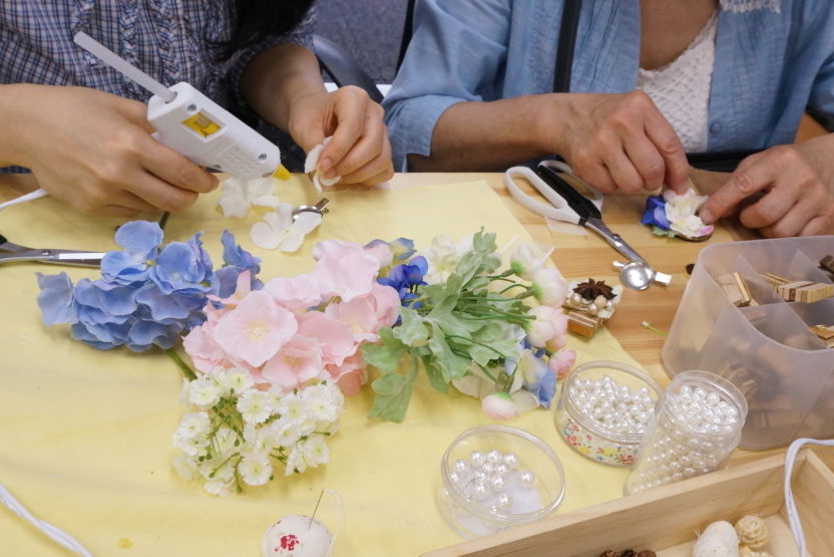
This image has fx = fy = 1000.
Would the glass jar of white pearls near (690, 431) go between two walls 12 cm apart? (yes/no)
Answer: Yes.
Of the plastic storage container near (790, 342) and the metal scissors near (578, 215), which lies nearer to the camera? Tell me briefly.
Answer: The plastic storage container is closest.
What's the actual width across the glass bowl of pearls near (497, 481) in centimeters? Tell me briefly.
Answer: Maybe 8 cm.
